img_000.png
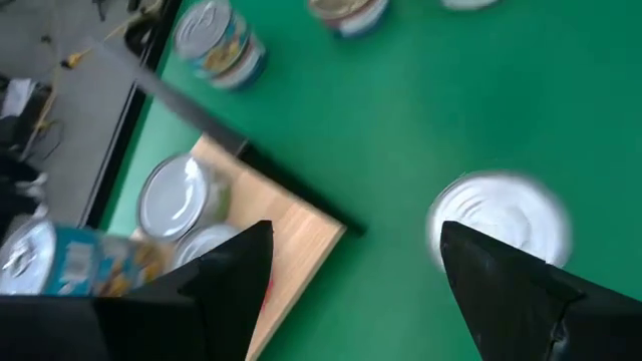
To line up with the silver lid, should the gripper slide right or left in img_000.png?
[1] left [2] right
1
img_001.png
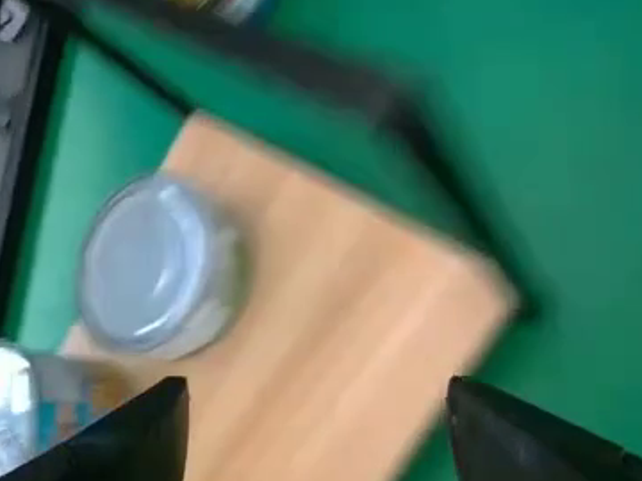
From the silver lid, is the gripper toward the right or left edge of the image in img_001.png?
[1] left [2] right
2
